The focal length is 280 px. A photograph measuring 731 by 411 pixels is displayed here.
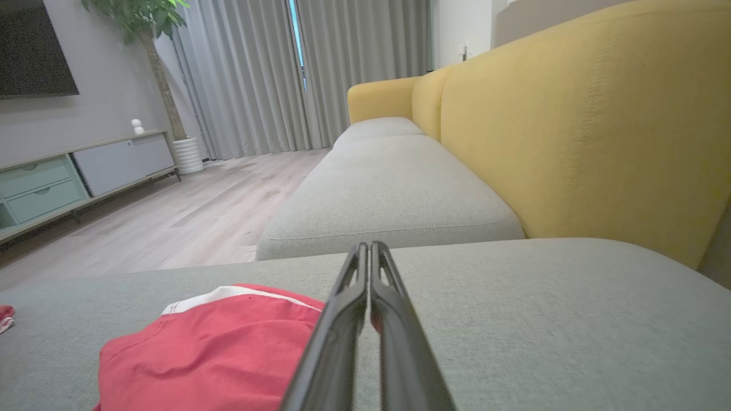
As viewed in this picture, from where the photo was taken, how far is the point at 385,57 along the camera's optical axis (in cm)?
313.9

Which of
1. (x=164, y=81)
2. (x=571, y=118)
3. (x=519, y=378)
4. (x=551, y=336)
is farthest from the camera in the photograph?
(x=164, y=81)

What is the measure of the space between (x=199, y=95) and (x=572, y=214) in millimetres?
4080

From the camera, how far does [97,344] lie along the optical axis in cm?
27.4

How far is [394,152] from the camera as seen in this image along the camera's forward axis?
102.8 centimetres

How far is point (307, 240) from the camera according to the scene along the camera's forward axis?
1.859 feet

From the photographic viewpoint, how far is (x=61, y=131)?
196.3cm

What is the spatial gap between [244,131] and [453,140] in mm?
3137

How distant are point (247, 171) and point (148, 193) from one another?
0.86m

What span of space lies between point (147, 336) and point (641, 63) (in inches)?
26.08

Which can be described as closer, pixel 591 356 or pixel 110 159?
pixel 591 356

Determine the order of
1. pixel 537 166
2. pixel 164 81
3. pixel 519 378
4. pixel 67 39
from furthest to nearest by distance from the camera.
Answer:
pixel 164 81 > pixel 67 39 > pixel 537 166 > pixel 519 378

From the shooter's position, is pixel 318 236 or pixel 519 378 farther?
pixel 318 236

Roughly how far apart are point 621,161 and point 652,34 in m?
0.18

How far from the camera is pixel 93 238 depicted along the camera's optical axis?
1.64 meters

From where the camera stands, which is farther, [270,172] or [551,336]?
[270,172]

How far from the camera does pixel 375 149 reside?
112.6 cm

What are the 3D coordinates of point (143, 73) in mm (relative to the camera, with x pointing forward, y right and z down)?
(2736, -2232, -1561)

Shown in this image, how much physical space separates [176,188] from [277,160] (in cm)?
106.7

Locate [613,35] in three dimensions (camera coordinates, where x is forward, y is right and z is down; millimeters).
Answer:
(382, 355, -276)

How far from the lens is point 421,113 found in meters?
1.92

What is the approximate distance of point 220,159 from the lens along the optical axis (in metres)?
3.67

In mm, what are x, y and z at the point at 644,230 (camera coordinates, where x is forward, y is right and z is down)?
(462, 474, 4)
